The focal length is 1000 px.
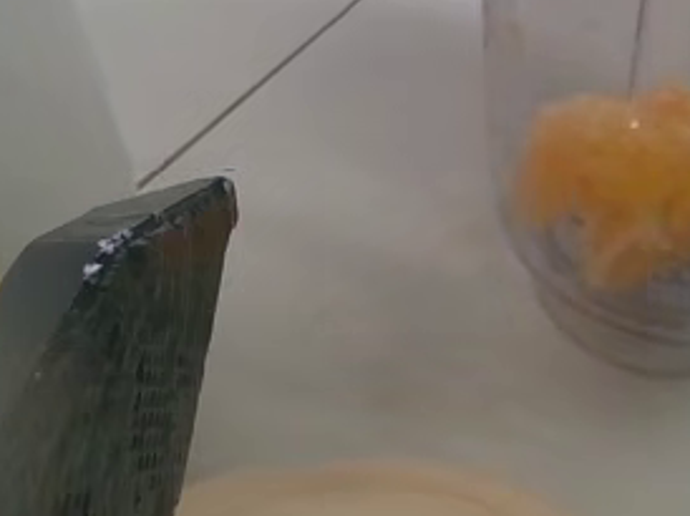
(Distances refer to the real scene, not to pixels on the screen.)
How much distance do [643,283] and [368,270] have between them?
0.273 ft

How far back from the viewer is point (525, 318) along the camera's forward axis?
0.266 metres

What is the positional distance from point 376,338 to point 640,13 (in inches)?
4.68

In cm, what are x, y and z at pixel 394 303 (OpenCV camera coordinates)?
(1.3, 1.2, 27.1)

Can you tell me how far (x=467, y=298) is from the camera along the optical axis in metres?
0.272

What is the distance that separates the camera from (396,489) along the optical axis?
20.3 cm

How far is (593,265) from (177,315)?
0.156 m

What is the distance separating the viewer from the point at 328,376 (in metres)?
0.253

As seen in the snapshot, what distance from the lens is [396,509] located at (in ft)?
0.654

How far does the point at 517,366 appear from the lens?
255 mm

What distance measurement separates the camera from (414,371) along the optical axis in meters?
0.254

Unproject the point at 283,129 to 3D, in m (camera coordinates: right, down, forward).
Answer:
(-0.020, -0.042, 0.328)

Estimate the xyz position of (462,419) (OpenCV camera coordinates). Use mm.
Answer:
(28, 38, 243)

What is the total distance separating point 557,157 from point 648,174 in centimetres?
2.1

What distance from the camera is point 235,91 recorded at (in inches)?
13.50

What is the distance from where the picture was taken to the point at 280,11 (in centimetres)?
38.1
